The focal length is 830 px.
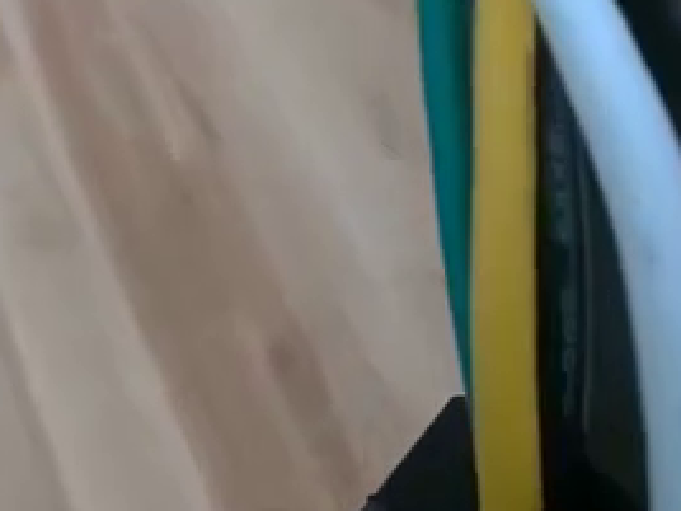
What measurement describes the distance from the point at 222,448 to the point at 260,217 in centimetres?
7.9

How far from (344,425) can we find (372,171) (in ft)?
0.273

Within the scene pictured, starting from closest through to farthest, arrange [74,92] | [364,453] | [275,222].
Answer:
[364,453] < [275,222] < [74,92]

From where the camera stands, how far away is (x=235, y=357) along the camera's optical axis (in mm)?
279

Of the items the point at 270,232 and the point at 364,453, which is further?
the point at 270,232

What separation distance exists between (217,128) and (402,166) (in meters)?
0.073

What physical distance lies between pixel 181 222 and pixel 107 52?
0.080m

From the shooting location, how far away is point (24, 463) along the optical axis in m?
0.302

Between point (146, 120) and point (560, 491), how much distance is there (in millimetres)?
267

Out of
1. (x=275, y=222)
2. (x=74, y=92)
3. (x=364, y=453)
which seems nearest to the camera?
(x=364, y=453)

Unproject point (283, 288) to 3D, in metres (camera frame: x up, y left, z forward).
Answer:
(-0.011, 0.019, 0.278)

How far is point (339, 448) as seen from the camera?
258mm

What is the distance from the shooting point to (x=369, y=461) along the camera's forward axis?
0.830 feet

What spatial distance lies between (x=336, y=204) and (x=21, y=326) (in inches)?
5.16

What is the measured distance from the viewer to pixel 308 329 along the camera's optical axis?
0.271 metres

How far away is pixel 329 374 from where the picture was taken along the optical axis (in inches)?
10.42

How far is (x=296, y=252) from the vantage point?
27.9cm

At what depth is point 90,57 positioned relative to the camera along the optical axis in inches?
13.04

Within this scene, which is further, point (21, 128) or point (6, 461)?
point (21, 128)

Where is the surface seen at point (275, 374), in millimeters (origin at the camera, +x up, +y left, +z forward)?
(-39, 21, 272)

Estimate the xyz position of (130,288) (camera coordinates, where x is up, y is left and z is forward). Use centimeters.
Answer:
(-1.2, 7.4, 30.1)

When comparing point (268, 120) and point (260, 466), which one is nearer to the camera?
point (260, 466)

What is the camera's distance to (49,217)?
0.322 meters
